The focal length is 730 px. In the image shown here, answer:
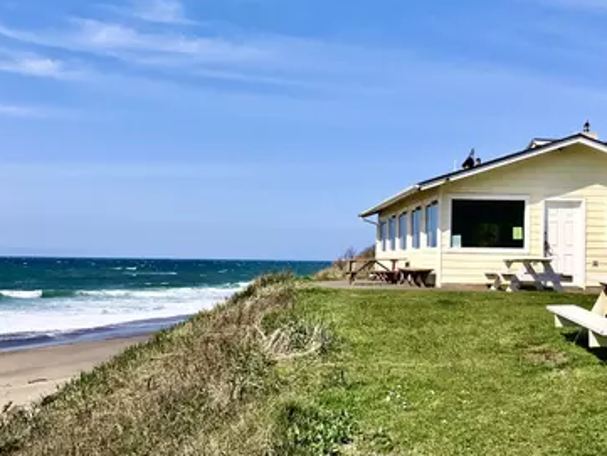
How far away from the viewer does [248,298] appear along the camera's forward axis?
726 inches

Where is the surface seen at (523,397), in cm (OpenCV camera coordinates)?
(200, 154, 648)

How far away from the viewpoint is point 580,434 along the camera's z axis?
5410mm

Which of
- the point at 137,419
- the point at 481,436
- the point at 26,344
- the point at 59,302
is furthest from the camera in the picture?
the point at 59,302

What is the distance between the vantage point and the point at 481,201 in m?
17.9

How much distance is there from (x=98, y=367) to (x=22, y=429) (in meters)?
4.25

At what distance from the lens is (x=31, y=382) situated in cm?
1598

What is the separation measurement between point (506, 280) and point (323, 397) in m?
11.1

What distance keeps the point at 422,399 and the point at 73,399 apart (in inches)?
237

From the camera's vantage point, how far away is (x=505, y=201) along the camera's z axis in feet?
58.4

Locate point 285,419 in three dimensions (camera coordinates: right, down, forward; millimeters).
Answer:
(-155, 1647, 6259)

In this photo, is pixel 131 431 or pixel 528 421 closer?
pixel 528 421

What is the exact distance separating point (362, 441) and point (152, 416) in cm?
308

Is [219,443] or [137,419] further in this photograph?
[137,419]

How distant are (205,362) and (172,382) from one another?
0.65 m

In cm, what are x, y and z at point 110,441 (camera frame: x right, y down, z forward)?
(-192, 214, 740)

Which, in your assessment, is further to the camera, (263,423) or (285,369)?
(285,369)

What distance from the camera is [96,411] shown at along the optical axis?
9.07 metres

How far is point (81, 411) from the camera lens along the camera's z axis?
945 centimetres

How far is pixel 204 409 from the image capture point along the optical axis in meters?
7.52

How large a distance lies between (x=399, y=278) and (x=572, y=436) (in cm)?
1533

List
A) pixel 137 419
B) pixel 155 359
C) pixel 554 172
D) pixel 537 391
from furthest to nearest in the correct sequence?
pixel 554 172 > pixel 155 359 > pixel 137 419 > pixel 537 391

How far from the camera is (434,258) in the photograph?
60.0 feet
